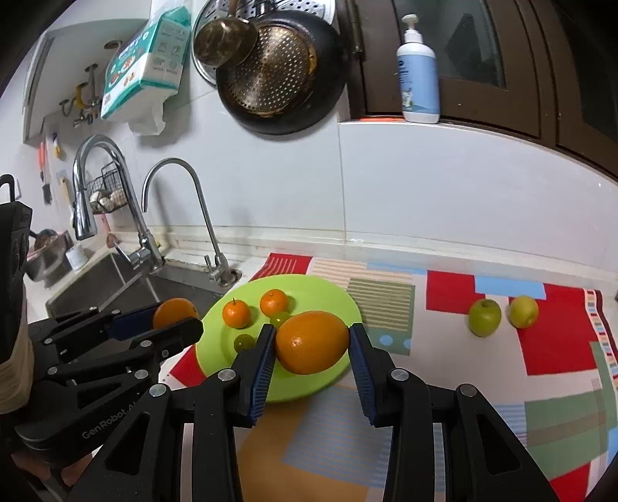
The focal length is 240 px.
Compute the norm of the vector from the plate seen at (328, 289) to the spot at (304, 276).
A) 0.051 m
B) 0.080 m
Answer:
A
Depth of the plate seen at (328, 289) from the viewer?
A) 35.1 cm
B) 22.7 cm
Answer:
A
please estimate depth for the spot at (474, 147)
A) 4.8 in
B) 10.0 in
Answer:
B
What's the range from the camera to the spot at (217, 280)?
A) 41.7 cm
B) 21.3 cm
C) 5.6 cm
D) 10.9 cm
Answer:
A
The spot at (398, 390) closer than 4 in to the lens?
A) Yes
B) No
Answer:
A
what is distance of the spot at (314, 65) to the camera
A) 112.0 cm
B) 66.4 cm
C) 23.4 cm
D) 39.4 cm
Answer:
C
